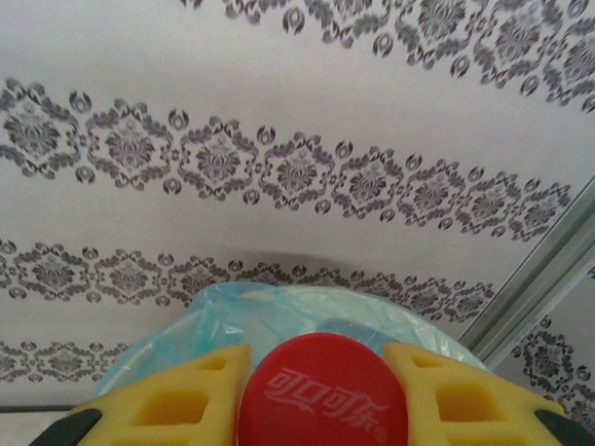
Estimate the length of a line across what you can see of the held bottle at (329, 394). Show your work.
Real size ≈ 3.0 cm
Edges: (245, 394), (403, 394)
Size in the image = 403 − 245 = 158 px
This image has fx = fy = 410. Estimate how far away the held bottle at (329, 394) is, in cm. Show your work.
Depth = focal length × real size ÷ size in the image = 410 × 3.0 ÷ 158 = 7.8 cm
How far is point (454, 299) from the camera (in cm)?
44.9
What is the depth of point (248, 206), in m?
0.325
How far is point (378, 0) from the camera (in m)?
0.242
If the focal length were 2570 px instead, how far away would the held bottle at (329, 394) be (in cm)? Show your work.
Depth = focal length × real size ÷ size in the image = 2570 × 3.0 ÷ 158 = 48.8 cm
